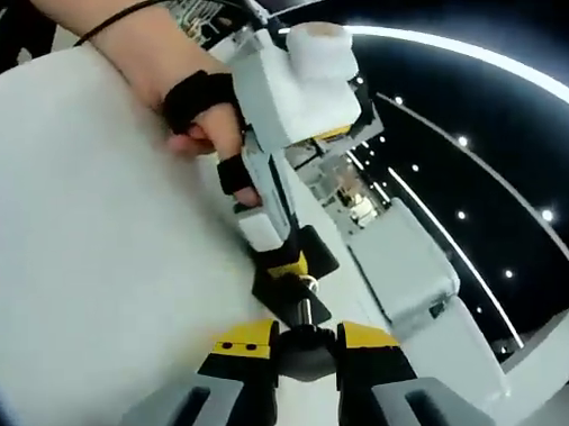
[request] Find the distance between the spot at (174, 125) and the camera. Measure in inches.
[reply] 5.2
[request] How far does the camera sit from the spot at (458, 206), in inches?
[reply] 146.7
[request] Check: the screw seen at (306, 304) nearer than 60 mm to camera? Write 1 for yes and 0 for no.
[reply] 0
